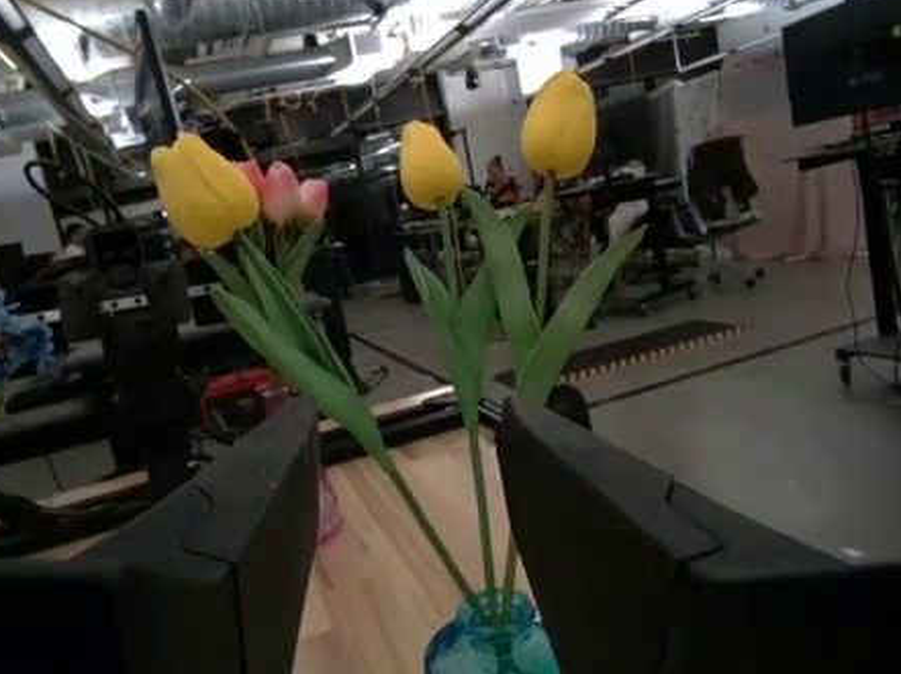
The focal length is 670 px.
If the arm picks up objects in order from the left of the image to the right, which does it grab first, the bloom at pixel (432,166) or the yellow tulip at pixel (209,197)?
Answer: The yellow tulip
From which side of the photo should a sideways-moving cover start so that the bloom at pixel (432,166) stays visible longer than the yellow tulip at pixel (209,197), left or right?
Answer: Left
